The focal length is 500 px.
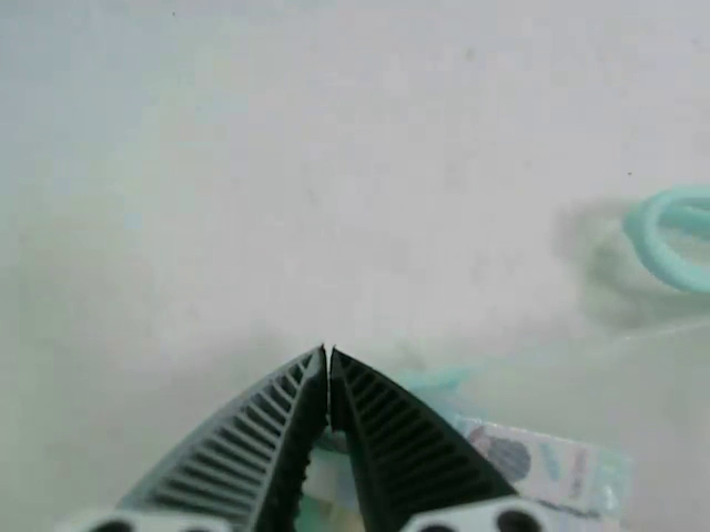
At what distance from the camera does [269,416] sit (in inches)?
4.03

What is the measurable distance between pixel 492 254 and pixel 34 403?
153 mm

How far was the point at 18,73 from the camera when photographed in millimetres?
187

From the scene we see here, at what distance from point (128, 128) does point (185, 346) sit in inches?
3.16

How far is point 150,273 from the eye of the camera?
0.540 ft

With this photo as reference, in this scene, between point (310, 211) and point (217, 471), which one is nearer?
point (217, 471)

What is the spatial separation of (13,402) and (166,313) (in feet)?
0.193

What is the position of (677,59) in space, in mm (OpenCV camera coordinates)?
(100, -66, 156)

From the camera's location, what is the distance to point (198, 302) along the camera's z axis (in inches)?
6.31

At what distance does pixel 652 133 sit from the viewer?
0.153 metres

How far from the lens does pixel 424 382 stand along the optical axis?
0.481 feet

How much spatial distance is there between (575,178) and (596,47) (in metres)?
0.045

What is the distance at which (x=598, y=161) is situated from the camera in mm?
152

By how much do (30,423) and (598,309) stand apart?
179mm

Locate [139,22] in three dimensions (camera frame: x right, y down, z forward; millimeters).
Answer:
(-80, -90, 184)

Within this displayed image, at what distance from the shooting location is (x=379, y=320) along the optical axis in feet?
0.495

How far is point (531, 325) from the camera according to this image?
0.475 feet

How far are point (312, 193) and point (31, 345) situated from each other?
0.106 m

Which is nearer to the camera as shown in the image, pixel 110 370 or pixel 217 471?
pixel 217 471

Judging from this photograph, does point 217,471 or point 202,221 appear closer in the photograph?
point 217,471

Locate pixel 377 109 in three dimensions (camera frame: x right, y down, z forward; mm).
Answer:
(7, -53, 165)
